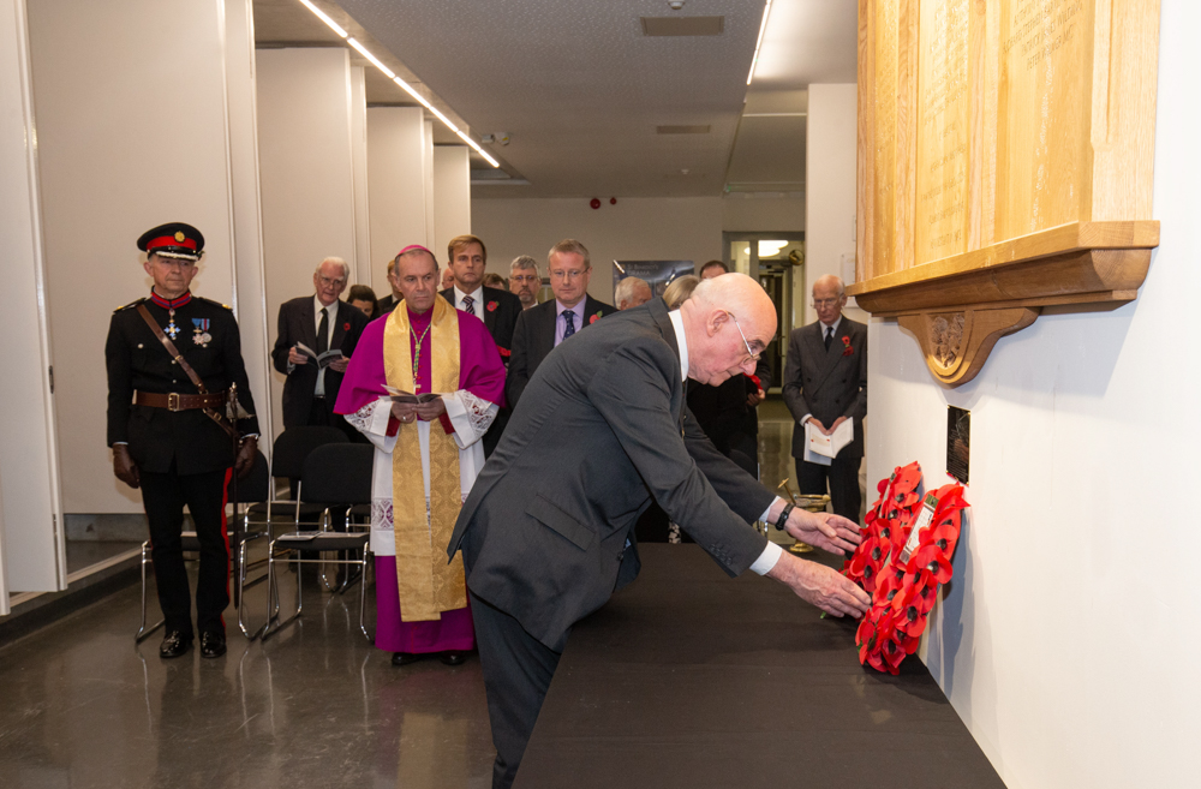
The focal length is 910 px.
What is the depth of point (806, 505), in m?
2.627
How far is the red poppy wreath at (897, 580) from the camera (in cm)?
164.7
